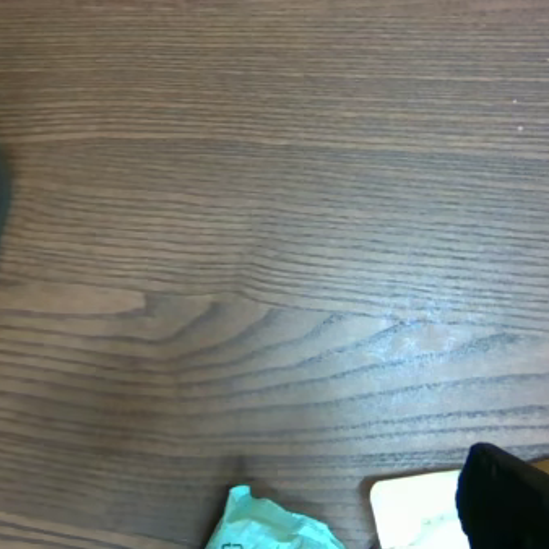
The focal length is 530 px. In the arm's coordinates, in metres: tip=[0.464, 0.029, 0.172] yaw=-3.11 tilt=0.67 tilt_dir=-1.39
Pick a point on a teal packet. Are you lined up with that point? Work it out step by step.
Teal packet: at (267, 540)
Spot straight below the gripper: (240, 417)
Gap right in the picture ≈ 0.013 m
Gap up in the picture ≈ -0.051 m
Picture right, in the arm's axes = (cos(yaw), sin(yaw)) = (cos(-3.11), sin(-3.11)) = (-1.000, -0.032)
Picture up, in the arm's axes = (-sin(yaw), cos(yaw)) = (0.032, -1.000)
Move = gap right * picture right + gap up * picture up = 0.013 * (-1.000, -0.032) + (-0.051) * (0.032, -1.000) = (-0.015, 0.051) m
Goal = tip + move = (0.464, 0.029) + (-0.015, 0.051) = (0.449, 0.080) m
Length of the move = sqrt((-0.015)^2 + 0.051^2) = 0.053 m
Lined up (within 0.02 m)? 0.053 >= 0.02, so no
